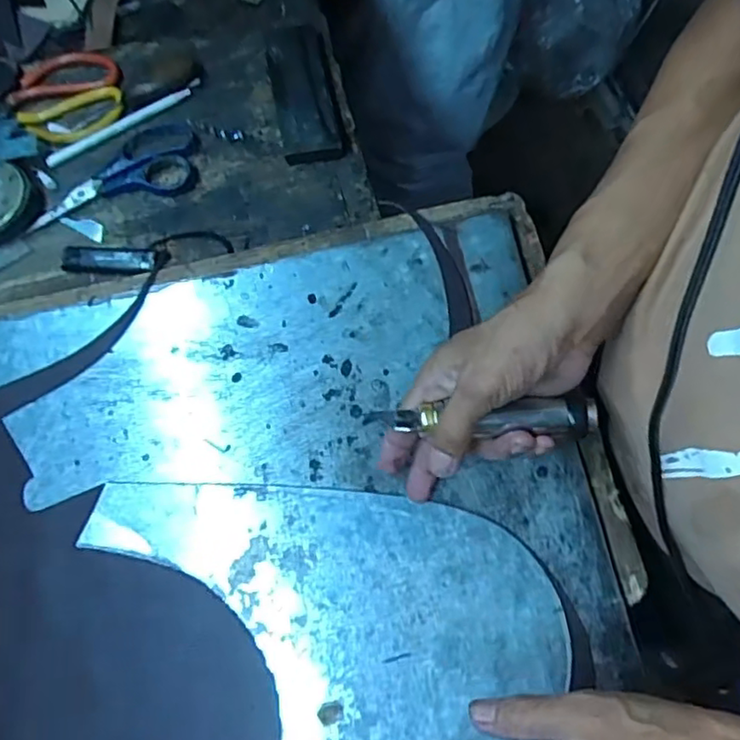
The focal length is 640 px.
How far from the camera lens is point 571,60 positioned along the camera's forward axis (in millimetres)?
1469

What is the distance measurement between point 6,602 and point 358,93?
0.96m

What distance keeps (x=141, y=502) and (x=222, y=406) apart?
0.09 meters

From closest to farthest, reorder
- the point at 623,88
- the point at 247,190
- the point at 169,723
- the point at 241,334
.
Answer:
1. the point at 169,723
2. the point at 241,334
3. the point at 247,190
4. the point at 623,88

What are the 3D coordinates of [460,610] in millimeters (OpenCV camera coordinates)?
(59, 158, 416)

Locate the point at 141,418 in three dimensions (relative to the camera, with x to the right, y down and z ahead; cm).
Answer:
(-16.9, 3.6, 47.0)

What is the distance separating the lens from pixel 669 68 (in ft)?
1.20

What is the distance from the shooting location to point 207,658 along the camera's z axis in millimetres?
418

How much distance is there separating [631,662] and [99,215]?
0.54 metres

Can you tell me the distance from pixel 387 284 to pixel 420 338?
5.0 centimetres

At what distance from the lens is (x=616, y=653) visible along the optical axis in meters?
0.41

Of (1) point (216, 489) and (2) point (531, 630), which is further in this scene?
(1) point (216, 489)

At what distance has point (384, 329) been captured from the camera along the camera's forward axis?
0.48 meters

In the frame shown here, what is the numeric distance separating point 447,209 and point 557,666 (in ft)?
1.10

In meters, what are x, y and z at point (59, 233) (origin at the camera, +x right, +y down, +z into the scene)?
(-0.267, -0.117, 0.546)

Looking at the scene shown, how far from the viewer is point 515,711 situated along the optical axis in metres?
0.34

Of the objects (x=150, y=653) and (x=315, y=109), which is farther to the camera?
(x=315, y=109)

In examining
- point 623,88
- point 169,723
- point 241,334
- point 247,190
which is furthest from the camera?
point 623,88

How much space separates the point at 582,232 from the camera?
1.186ft

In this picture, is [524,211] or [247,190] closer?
[524,211]

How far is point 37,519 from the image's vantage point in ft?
1.47

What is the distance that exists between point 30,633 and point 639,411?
0.42 metres

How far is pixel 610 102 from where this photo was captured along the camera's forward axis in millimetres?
1595
